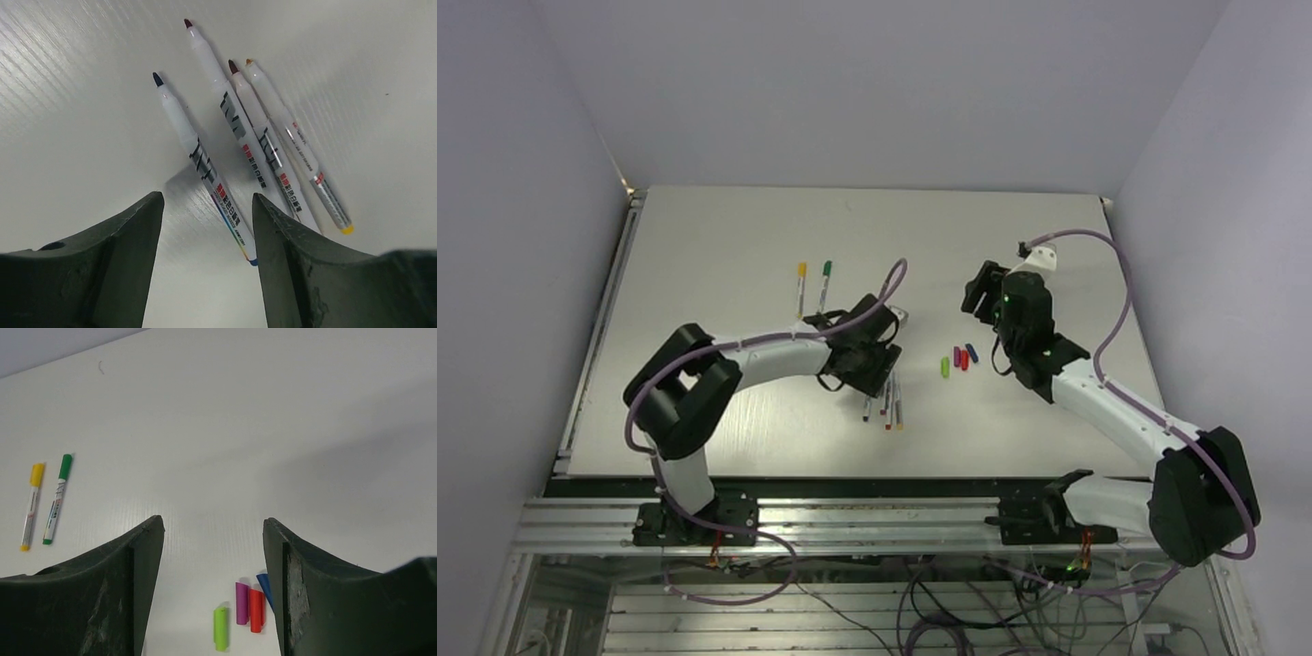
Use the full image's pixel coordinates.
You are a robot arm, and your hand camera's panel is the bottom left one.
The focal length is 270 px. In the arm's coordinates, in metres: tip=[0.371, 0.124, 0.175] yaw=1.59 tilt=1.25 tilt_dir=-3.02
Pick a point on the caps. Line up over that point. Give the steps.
Caps: pixel (242, 608)
Going straight down, the gripper lands at: (265, 555)
Gap right in the picture ~ -0.025 m
Gap up in the picture ~ -0.055 m
Picture right, in the arm's axes = (cos(yaw), sin(yaw)) = (cos(1.59), sin(1.59)) = (-0.019, 1.000)
Picture up, in the arm's axes = (-sin(yaw), cos(yaw)) = (-1.000, -0.019)
Move = gap right * picture right + gap up * picture up = -0.025 * (-0.019, 1.000) + (-0.055) * (-1.000, -0.019) = (0.055, -0.024) m
New position = tip + move = (0.371, 0.124) + (0.055, -0.024) = (0.426, 0.100) m
Length of the move = sqrt(0.055**2 + (-0.024)**2) = 0.060 m
Lined up before the move (within 0.02 m)? 0.060 >= 0.02, so no
